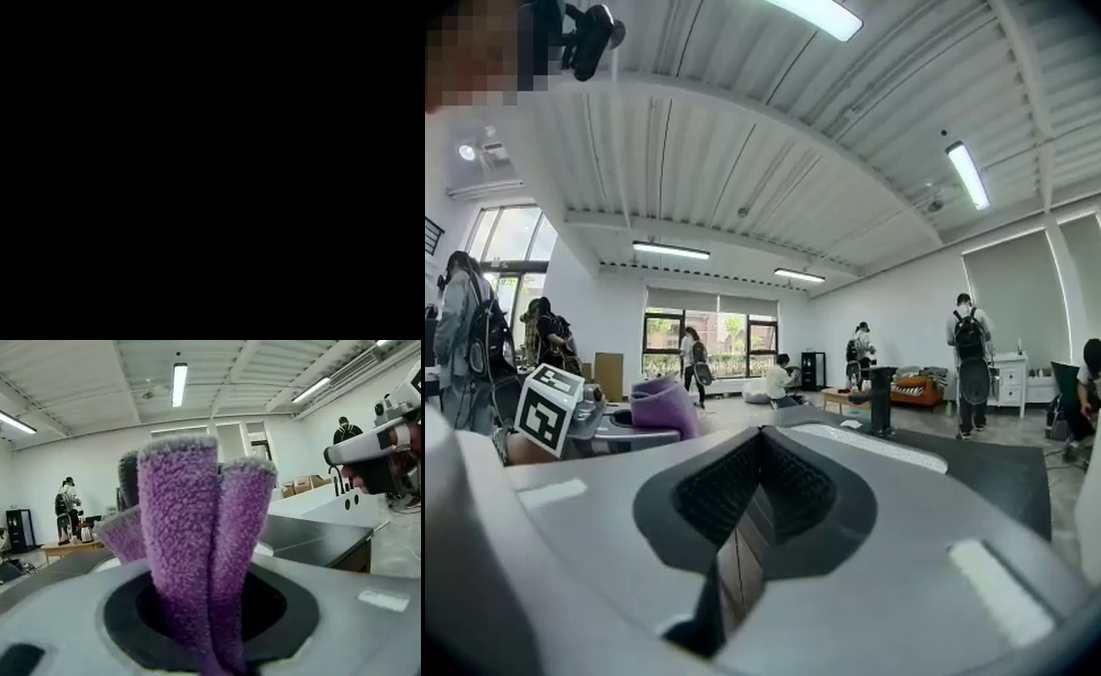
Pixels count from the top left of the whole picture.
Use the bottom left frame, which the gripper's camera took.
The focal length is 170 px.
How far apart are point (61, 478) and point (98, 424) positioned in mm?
1647

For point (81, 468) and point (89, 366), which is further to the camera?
point (81, 468)

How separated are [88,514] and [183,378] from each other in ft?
12.179

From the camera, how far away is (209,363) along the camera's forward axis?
209.9cm

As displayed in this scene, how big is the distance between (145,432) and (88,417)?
143.6cm

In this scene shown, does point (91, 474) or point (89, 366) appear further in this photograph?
point (91, 474)

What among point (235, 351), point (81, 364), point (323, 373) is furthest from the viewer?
point (323, 373)

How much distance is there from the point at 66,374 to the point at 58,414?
1324 mm

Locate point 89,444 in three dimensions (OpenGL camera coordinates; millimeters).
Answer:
(-3026, 1444, -3336)

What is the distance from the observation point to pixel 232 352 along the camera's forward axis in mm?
1895

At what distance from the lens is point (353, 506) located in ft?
4.878

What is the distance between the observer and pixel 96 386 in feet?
6.392

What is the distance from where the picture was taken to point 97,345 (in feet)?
3.872

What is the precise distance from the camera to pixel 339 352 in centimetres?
179.5

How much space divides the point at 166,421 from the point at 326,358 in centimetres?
394.6

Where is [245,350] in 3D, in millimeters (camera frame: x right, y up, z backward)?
(586, 2344, -1788)

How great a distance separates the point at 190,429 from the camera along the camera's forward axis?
3.944 metres

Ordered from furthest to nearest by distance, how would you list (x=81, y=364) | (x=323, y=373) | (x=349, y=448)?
(x=323, y=373), (x=81, y=364), (x=349, y=448)

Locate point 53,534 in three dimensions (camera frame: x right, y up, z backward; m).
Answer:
(-3.898, -0.873, -3.298)

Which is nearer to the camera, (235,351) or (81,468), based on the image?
(235,351)

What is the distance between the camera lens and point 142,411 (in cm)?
327.2

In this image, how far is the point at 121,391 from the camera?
2.243 meters

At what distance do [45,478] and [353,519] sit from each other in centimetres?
589.5
